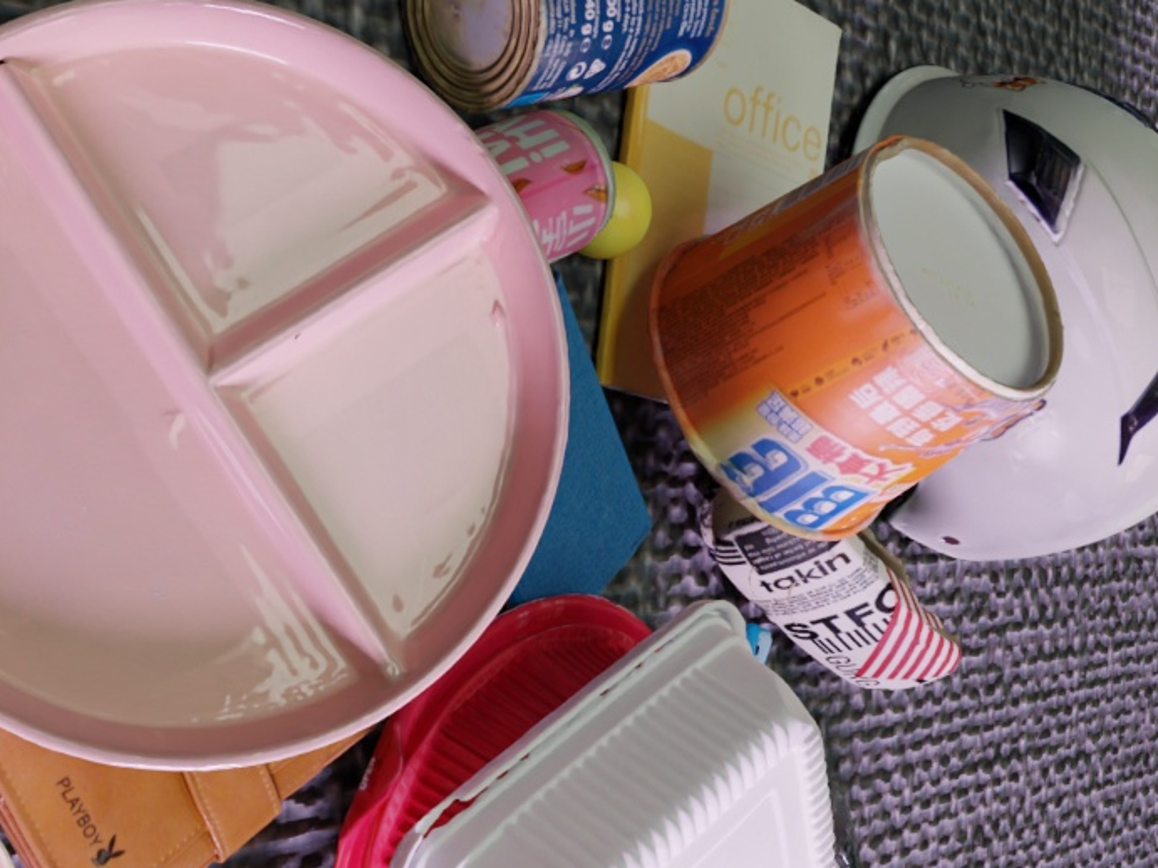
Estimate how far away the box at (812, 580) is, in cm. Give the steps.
Edge pixels: (719, 488), (924, 683)
True size ≈ 13.7 cm
Apparent size = sqrt((924 - 719)^2 + (683 - 488)^2) = 283 px
Focal length ≈ 1540 px
Depth = focal length * true size / apparent size = 1540 * 13.7 / 283 = 74.6 cm
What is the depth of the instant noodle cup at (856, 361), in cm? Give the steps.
Edge pixels: (683, 432), (1034, 246)
True size ≈ 16.6 cm
Apparent size = sqrt((1034 - 683)^2 + (432 - 246)^2) = 397 px
Depth = focal length * true size / apparent size = 1540 * 16.6 / 397 = 64.4 cm
